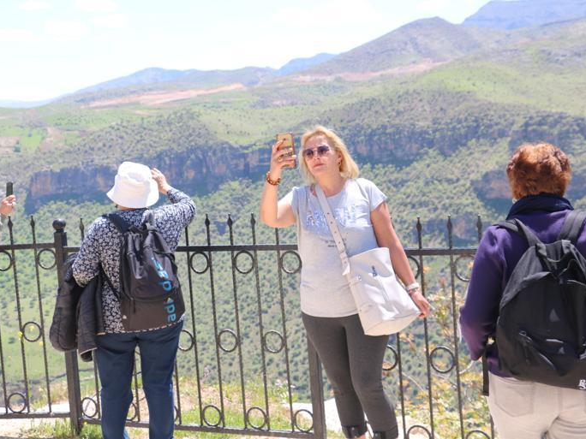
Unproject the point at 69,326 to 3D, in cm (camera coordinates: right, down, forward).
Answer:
(-103, 49, 302)

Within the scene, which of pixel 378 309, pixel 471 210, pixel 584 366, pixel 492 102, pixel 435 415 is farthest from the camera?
pixel 492 102

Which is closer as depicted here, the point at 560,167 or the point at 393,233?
the point at 560,167

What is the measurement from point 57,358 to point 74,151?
35.0 meters

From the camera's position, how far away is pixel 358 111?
206ft

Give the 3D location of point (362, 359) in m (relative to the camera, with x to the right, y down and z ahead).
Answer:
(0.29, 0.59, 2.73)

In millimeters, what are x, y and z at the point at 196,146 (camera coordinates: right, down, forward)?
(-9339, -7059, 63178)

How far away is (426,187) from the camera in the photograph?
1918 inches

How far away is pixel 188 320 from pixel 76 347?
93.2 ft

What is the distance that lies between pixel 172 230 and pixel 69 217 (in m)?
55.8

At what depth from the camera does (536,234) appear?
6.78 feet

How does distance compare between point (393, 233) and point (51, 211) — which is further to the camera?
point (51, 211)

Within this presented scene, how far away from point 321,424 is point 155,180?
164 centimetres

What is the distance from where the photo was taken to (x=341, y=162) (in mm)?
2953

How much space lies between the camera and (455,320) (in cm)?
317

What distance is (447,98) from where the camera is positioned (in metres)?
59.1

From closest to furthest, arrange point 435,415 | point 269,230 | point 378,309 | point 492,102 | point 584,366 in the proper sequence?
point 584,366 → point 378,309 → point 435,415 → point 269,230 → point 492,102

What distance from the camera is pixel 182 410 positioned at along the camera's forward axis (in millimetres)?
5660

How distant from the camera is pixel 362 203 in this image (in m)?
2.83

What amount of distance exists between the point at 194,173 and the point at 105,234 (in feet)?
197

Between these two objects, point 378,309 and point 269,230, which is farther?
point 269,230

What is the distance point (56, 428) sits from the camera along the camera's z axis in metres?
4.28

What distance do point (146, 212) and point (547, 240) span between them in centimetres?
175
